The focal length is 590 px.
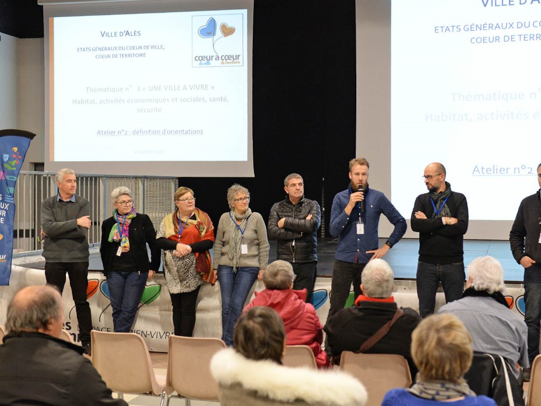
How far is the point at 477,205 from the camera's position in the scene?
20.7ft

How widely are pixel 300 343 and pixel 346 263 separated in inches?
51.6

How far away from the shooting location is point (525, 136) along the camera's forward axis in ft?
20.1

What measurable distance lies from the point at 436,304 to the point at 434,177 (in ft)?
3.30

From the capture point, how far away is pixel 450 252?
395 cm

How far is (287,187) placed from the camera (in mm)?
4276

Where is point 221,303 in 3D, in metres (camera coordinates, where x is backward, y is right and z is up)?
(-4.74, -0.40, -0.81)

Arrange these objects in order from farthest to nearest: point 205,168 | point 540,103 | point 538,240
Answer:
point 205,168
point 540,103
point 538,240

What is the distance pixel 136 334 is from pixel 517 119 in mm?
4805

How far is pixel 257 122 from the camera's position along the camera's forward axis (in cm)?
867

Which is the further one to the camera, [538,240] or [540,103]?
[540,103]

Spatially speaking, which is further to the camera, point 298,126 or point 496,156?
point 298,126

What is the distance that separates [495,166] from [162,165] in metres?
4.18

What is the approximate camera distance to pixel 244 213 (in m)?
4.37

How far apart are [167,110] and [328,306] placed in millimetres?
4313

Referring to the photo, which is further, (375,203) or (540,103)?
(540,103)

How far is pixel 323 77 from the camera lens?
8355mm

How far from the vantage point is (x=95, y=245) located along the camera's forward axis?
7384mm

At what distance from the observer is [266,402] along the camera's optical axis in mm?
1733

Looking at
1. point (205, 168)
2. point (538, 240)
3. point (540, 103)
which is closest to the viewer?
point (538, 240)

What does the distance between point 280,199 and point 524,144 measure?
12.2ft

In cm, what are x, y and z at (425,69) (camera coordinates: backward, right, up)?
(-654, 172, 149)

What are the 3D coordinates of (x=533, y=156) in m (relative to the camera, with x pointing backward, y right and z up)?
(-6.09, 2.73, 0.49)
